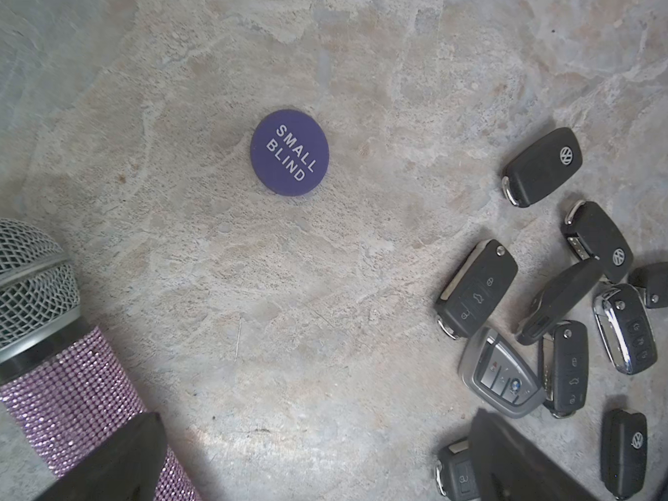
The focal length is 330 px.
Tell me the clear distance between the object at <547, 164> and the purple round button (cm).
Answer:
~13 centimetres.
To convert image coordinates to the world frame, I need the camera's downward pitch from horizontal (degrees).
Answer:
~71°.
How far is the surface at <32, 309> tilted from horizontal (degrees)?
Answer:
~38°.
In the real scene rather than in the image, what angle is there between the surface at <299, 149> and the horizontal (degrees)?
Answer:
~1°.
